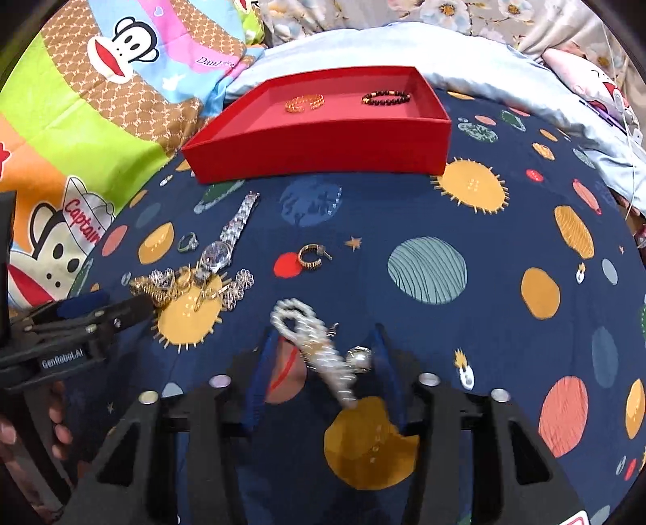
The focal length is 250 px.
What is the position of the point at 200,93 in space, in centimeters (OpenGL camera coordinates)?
(-24.0, 34.7, -35.0)

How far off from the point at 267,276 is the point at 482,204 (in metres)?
0.17

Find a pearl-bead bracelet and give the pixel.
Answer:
(311, 335)

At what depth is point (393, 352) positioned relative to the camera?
9.0cm

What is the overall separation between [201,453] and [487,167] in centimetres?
26.5

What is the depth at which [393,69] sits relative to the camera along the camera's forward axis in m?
0.27

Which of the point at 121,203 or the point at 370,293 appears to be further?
the point at 121,203

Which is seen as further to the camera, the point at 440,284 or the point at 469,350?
the point at 440,284

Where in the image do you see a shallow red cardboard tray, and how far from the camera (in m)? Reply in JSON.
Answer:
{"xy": [323, 150], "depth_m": 0.182}

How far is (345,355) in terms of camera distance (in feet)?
0.40

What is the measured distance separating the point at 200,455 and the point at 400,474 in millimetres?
91

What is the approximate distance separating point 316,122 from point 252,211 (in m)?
0.09

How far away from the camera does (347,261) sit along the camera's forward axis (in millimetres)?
153

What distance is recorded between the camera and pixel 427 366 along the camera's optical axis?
110mm

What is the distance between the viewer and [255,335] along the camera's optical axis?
0.449 ft

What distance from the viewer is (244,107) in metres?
0.28

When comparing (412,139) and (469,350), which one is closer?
(469,350)

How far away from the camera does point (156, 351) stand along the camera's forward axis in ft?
0.46

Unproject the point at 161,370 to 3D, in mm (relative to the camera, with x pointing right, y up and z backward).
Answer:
(-108, -66, -131)
